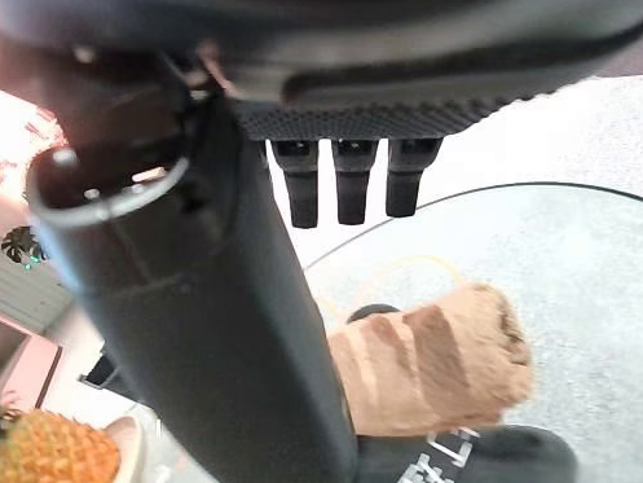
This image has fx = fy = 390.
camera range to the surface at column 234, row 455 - 0.087m
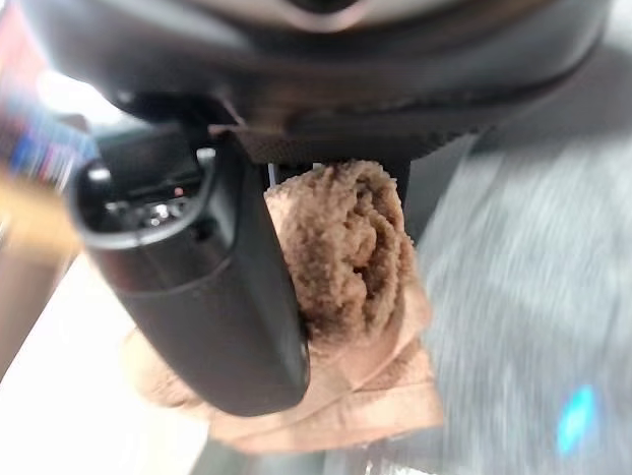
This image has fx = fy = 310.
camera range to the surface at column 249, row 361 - 0.073m
